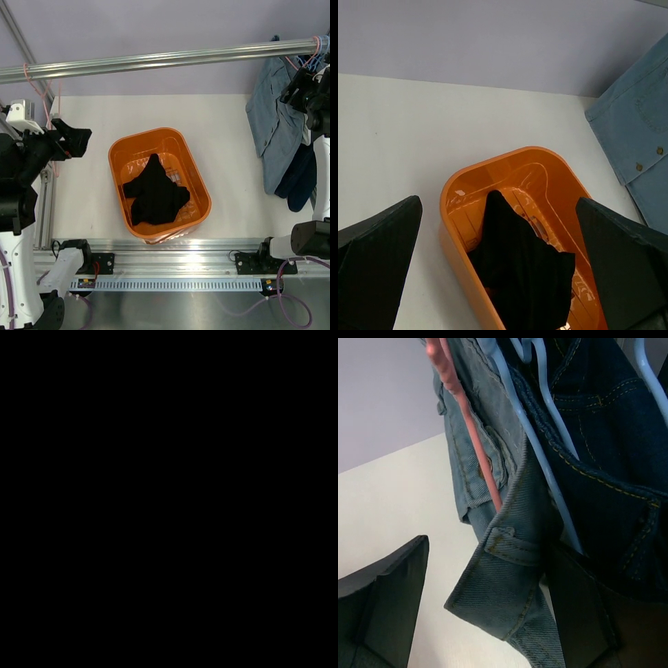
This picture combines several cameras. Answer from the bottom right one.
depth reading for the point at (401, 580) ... 100 mm
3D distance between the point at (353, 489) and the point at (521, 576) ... 634 mm
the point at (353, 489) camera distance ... 641 mm
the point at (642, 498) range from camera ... 115 mm
